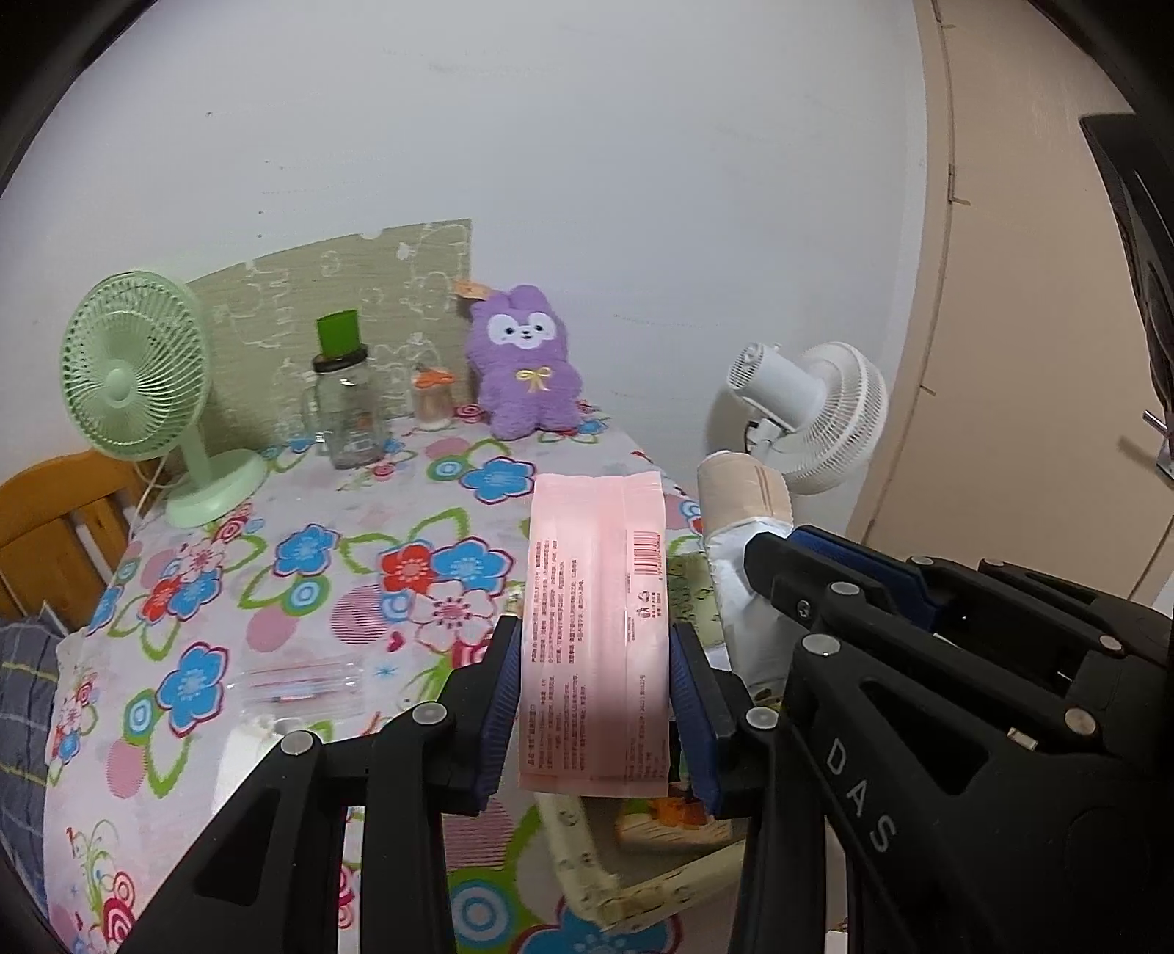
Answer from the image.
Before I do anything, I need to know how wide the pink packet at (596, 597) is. Just about 0.037m.
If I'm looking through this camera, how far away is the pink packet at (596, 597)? The pink packet at (596, 597) sits about 0.116m away.
